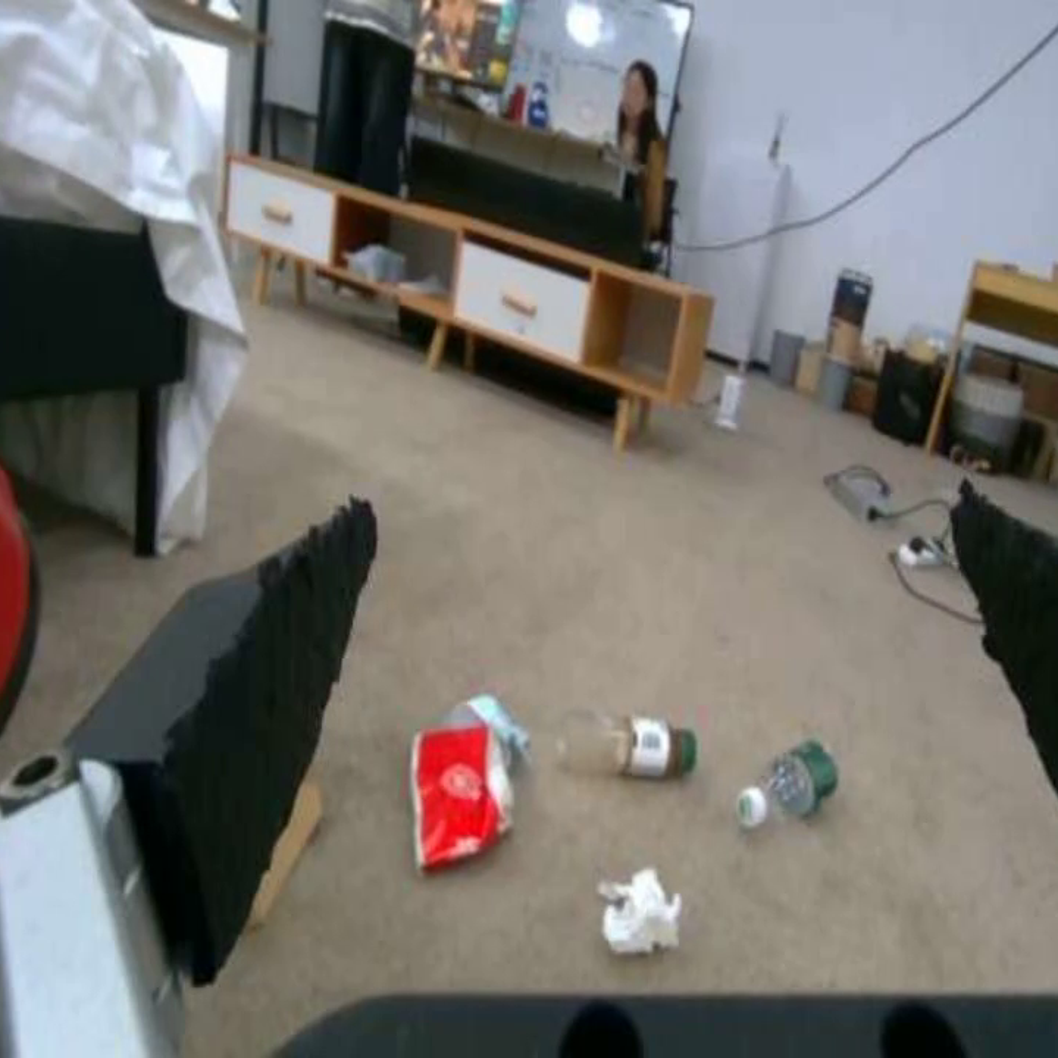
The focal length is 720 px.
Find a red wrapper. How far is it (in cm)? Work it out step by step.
Location: (463, 798)
Edges: (413, 800), (512, 795)
Apparent size = sqrt((512 - 413)^2 + (800 - 795)^2) = 99 px
Physical size: about 9.9 cm
Distance = focal length * physical size / apparent size = 720 * 9.9 / 99 = 72.0 cm
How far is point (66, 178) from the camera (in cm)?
75.0
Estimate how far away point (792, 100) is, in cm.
452.9
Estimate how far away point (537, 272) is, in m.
2.150
